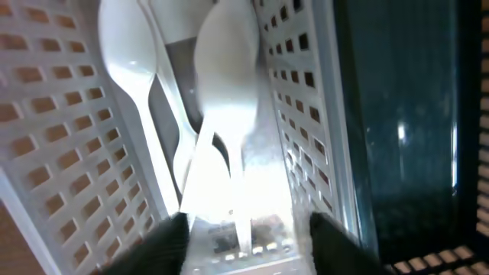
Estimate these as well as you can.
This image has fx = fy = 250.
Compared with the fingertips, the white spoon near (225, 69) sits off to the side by 0.012 m to the left.
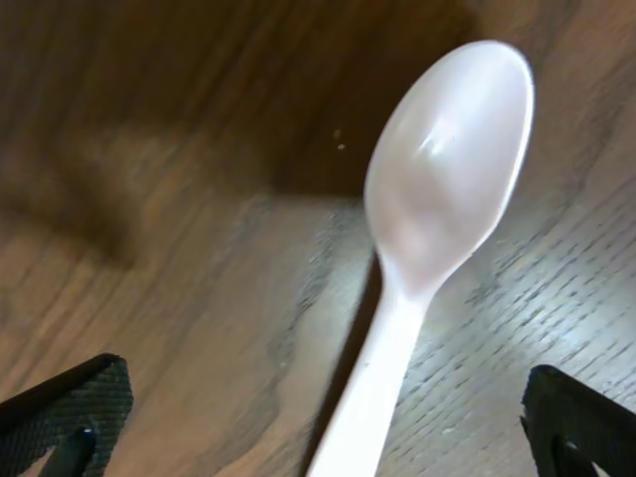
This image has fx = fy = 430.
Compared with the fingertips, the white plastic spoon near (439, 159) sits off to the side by 0.027 m to the right.
